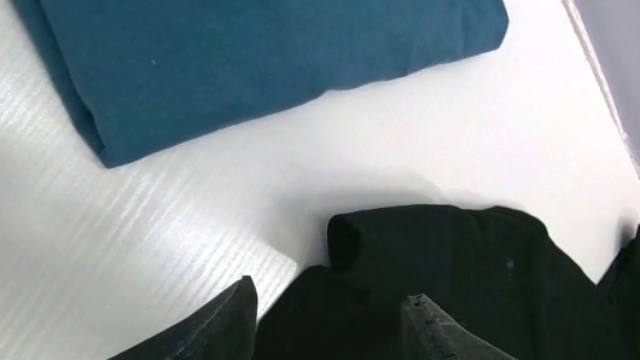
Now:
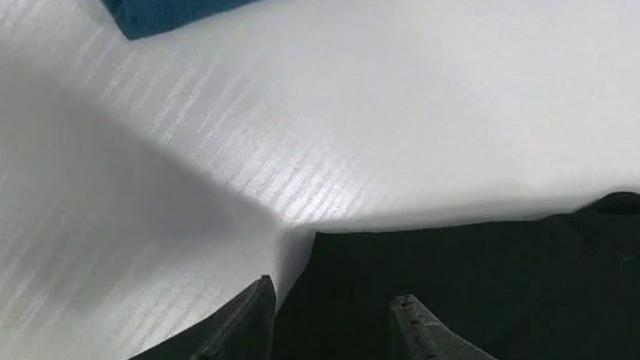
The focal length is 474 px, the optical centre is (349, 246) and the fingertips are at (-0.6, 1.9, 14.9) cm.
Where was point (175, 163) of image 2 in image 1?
[132, 246]
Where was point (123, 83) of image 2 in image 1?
[100, 194]
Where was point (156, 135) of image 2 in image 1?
[120, 227]
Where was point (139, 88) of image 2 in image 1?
[110, 197]
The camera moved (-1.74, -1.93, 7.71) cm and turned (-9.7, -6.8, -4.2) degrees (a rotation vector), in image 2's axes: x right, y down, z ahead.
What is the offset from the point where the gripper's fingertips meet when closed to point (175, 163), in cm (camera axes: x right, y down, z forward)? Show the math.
Same point in image 1: (132, 246)
Lens distortion: small
Corrected for the turn = (132, 246) rotated by (9.7, 6.8, 4.2) degrees = (197, 153)
Disparity in x = 197 - 175 = 22 px
Pixels from centre = 197 - 349 = -152 px
Depth = (focal length * move right - pixels from centre * move ahead) / disparity = (474 * (-1.74) - (-152) * 7.71) / 22 = (-824.76 - (-1171.92)) / 22 = 347.16 / 22 = 15.8 cm
Right of the camera = (x - centre x) * depth / focal length = (175 - 349) * 15.8 / 474 = -5.8 cm
Down from the camera = (y - centre y) * depth / focal length = (163 - 246) * 15.8 / 474 = -2.8 cm
From the fingertips = (right, down, depth) - fingertips = (-5.8, -2.8, 15.8) - (-0.6, 1.9, 14.9) = (-5.2, -4.7, 0.9) cm
Is that point where the fingertips would close? no
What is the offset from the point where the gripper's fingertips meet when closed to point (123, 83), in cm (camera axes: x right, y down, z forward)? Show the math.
Same point in image 1: (100, 194)
Lens distortion: small
Corrected for the turn = (100, 194) rotated by (9.7, 6.8, 4.2) degrees = (168, 99)
Disparity in x = 168 - 123 = 45 px
Pixels from centre = 168 - 349 = -181 px
Depth = (focal length * move right - pixels from centre * move ahead) / disparity = (474 * (-1.74) - (-181) * 7.71) / 45 = (-824.76 - (-1395.51)) / 45 = 570.75 / 45 = 12.7 cm
Right of the camera = (x - centre x) * depth / focal length = (123 - 349) * 12.7 / 474 = -6.1 cm
Down from the camera = (y - centre y) * depth / focal length = (83 - 246) * 12.7 / 474 = -4.4 cm
From the fingertips = (right, down, depth) - fingertips = (-6.1, -4.4, 12.7) - (-0.6, 1.9, 14.9) = (-5.5, -6.3, -2.2) cm
Is that point where the fingertips would close? no
